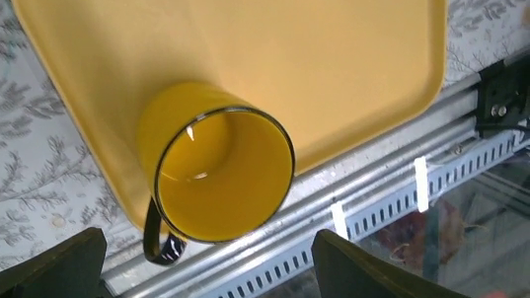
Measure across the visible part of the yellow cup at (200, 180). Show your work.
Actual span ≈ 8.4 cm
Opposite edges: (173, 232), (241, 103)
Span in the image = √((241 − 173)² + (232 − 103)²) = 146 px
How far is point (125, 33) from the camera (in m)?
0.250
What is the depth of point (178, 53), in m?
0.267
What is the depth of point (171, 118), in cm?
22.1
